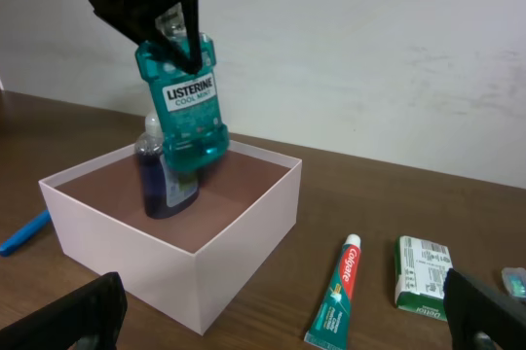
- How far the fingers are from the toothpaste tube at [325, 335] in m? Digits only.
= 0.200
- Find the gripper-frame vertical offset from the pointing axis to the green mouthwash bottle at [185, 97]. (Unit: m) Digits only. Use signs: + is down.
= -0.011
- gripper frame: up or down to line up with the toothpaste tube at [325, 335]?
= down
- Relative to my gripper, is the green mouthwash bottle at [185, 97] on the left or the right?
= left
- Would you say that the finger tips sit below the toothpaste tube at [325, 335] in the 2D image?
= no
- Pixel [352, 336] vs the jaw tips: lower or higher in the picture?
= lower
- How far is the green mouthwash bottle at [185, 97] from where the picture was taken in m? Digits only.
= 0.311
